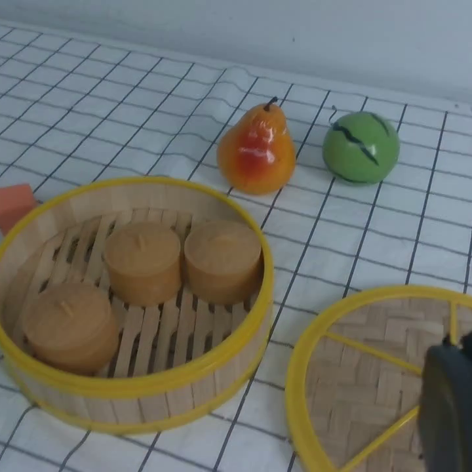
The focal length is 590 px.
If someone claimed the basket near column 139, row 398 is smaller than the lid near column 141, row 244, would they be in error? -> yes
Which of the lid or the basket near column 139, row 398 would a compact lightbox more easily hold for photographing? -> the lid
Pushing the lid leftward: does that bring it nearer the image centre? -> no
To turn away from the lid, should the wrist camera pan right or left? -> right
